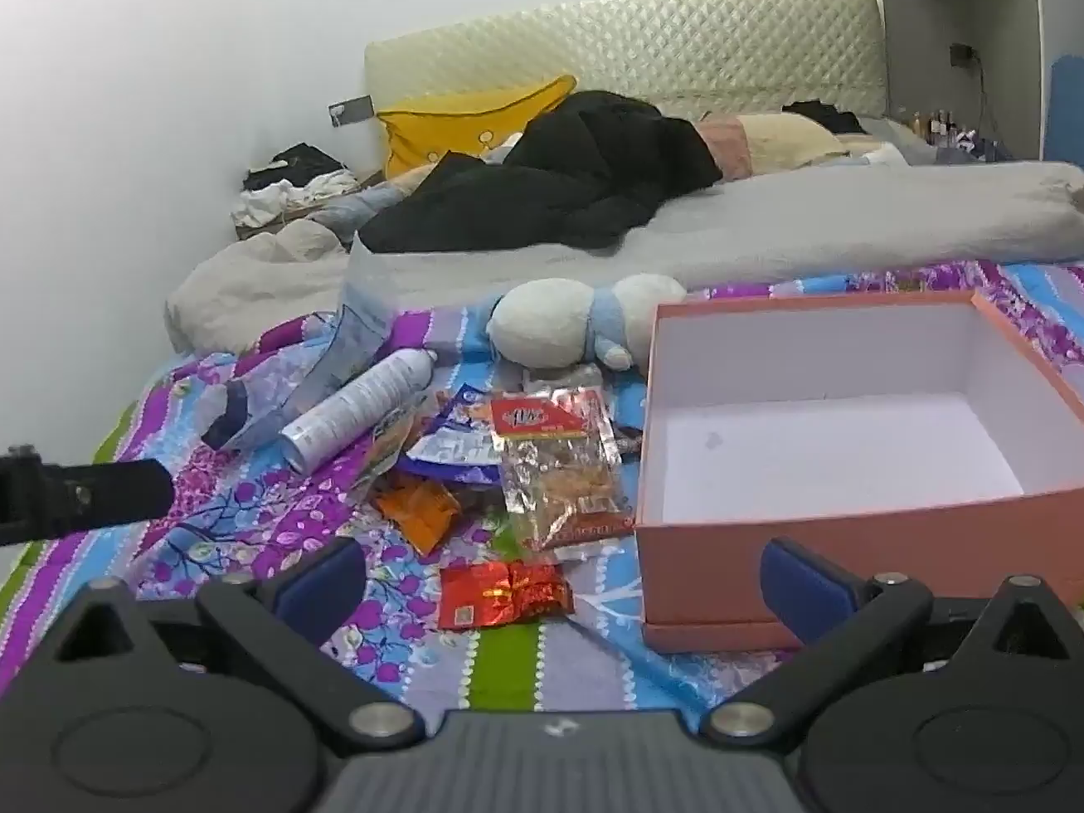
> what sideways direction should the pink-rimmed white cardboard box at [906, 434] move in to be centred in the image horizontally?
left
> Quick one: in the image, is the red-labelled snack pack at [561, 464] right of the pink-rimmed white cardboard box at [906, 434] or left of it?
left
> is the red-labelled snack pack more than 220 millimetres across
no
